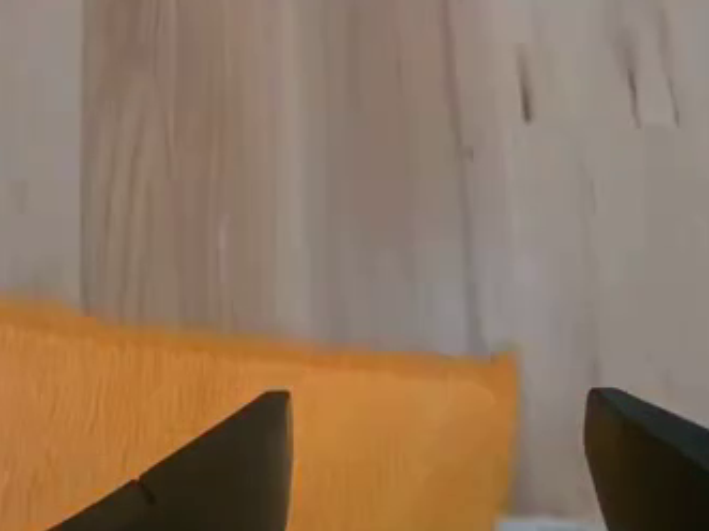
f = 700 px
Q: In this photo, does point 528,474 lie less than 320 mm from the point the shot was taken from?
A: Yes.
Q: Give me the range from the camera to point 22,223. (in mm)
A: 135
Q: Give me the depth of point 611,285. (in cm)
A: 15.1
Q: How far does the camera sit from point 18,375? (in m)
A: 0.126
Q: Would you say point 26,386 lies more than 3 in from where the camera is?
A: Yes.
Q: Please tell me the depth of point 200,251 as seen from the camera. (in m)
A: 0.139
